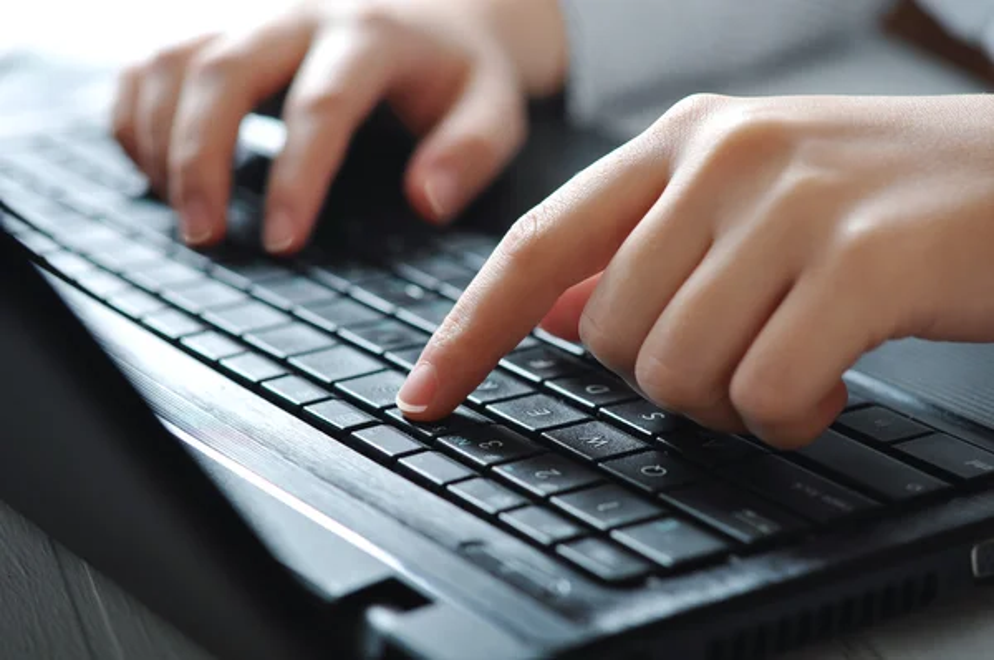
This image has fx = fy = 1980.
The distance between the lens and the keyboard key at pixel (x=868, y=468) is 44.2 centimetres.
